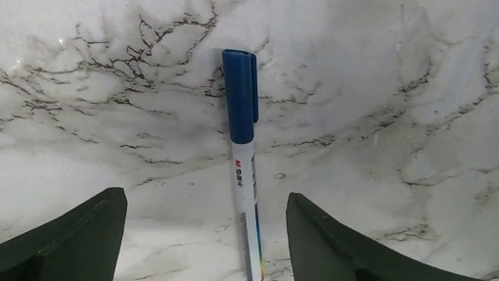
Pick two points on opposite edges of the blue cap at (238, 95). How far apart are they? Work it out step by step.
Physical size ~ 1.4 cm
Edge pixels: (226, 97), (257, 94)
Size in the image = sqrt((257 - 226)**2 + (97 - 94)**2) = 31 px
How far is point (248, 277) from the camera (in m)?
0.232
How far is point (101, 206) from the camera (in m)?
0.122
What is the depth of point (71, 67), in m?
0.156
